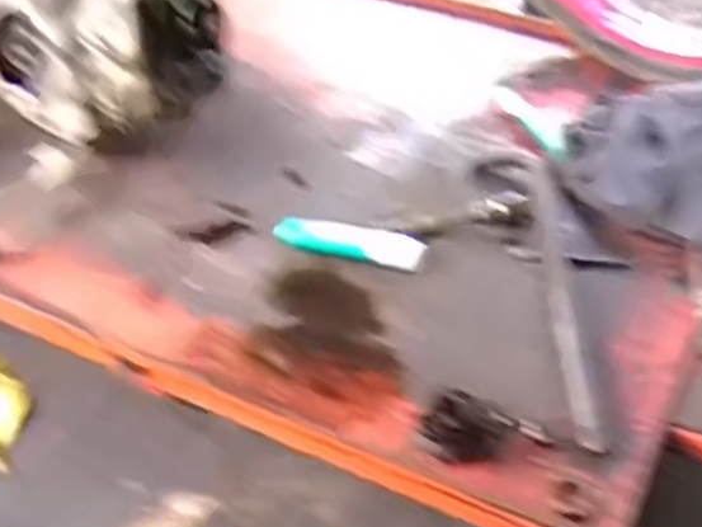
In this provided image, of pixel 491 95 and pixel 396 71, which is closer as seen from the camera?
pixel 491 95

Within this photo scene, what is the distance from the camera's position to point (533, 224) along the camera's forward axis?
2.249ft

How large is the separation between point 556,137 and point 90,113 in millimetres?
395

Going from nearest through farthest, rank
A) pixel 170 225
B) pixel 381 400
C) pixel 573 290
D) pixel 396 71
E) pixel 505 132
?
pixel 381 400 < pixel 573 290 < pixel 170 225 < pixel 505 132 < pixel 396 71

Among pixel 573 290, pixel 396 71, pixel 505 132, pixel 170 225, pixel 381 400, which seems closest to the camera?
pixel 381 400

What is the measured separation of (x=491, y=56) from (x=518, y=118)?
0.683 feet

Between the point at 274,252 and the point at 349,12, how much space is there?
1.590ft

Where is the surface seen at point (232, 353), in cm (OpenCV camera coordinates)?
(-7.7, 5.9, 60.9)

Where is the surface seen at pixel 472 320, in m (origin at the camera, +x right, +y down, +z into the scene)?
(0.086, 0.040, 0.630)

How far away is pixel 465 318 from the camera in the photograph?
0.631 m

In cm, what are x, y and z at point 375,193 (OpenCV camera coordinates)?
(2.0, -5.7, 73.7)

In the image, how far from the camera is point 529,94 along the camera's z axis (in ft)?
2.764

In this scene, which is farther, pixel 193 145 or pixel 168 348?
pixel 193 145

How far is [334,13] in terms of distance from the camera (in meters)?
1.090

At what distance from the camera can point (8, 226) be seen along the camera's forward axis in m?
0.708

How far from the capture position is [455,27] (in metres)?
1.001

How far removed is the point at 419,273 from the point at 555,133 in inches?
8.93

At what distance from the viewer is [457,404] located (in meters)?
0.539

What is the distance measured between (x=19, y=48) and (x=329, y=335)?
372mm

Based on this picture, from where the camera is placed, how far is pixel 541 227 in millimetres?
685

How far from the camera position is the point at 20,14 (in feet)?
2.516

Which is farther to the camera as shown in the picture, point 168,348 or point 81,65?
point 81,65

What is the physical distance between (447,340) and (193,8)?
33.1 centimetres
